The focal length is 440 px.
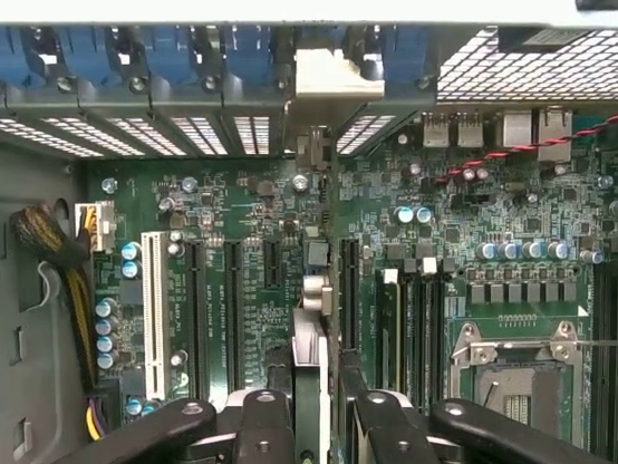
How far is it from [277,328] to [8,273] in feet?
0.42

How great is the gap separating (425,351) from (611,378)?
0.11 m

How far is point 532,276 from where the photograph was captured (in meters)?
0.25

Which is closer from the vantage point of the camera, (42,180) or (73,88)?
(73,88)

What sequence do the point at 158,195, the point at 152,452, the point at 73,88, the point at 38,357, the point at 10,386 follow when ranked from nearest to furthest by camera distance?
the point at 152,452 → the point at 73,88 → the point at 10,386 → the point at 38,357 → the point at 158,195

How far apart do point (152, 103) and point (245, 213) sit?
0.374 feet

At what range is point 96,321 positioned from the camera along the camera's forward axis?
0.22 metres

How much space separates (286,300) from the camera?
0.774 feet

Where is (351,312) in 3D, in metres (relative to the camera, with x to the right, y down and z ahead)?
(0.023, 0.043, 0.236)

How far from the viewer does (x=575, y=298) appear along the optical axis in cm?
24.3

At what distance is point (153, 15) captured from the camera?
8.2cm

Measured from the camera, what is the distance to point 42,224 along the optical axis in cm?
16.0

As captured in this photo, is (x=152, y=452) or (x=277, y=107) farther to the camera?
(x=277, y=107)

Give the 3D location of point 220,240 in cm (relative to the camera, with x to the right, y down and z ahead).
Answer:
(-4.7, 0.4, 23.2)

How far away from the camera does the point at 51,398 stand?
19.4cm

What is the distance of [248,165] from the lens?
233 mm

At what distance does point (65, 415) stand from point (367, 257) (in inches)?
6.76
